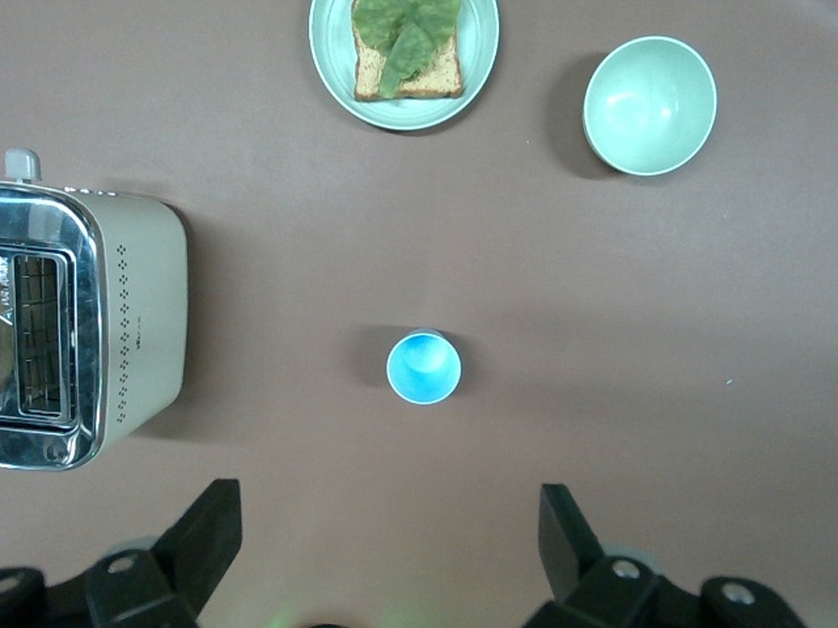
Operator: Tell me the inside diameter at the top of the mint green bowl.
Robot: 13 centimetres
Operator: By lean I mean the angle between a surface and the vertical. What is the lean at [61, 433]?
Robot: 86°
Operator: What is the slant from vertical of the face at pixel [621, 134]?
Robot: 82°
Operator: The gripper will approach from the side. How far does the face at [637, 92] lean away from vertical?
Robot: 78°
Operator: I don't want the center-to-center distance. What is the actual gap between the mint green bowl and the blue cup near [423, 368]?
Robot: 26 centimetres
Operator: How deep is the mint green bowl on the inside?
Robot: 3 centimetres
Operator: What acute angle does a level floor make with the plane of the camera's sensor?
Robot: 10°
